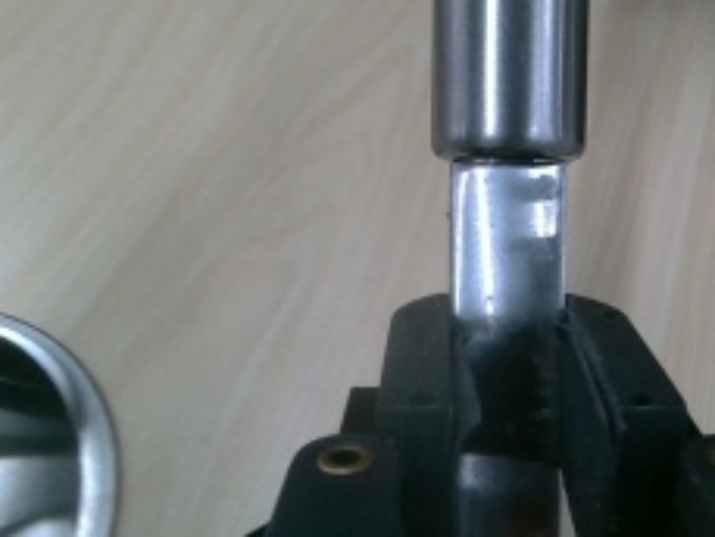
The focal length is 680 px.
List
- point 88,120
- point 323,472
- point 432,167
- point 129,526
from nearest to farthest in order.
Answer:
1. point 323,472
2. point 129,526
3. point 432,167
4. point 88,120

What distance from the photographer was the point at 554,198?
87mm

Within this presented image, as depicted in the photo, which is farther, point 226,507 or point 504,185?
point 226,507

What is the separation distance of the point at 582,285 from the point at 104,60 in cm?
22.3

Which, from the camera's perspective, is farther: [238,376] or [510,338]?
[238,376]

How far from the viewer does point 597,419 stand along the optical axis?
2.93 inches

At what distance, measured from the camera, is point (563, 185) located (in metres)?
0.09

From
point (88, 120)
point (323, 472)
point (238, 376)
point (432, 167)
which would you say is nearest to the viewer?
point (323, 472)

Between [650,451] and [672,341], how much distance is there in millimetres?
159

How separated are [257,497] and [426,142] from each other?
15.0 centimetres

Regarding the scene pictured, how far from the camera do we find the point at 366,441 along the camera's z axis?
73mm

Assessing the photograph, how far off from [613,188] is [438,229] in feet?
0.23

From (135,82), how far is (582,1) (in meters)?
0.25

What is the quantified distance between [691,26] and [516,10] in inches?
10.69

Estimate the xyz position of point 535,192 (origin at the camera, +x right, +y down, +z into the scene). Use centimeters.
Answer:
(2.3, -1.0, 8.7)

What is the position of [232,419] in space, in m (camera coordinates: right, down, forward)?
(-0.037, 0.046, 0.210)

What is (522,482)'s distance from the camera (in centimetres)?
8.6

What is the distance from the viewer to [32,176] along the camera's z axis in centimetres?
27.4

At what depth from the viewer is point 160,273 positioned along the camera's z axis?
0.800ft

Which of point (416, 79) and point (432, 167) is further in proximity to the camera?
point (416, 79)

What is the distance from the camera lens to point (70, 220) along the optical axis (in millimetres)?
260

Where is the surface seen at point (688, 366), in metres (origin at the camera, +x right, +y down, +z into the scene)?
(0.107, 0.032, 0.206)

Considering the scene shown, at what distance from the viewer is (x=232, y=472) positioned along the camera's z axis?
0.20m
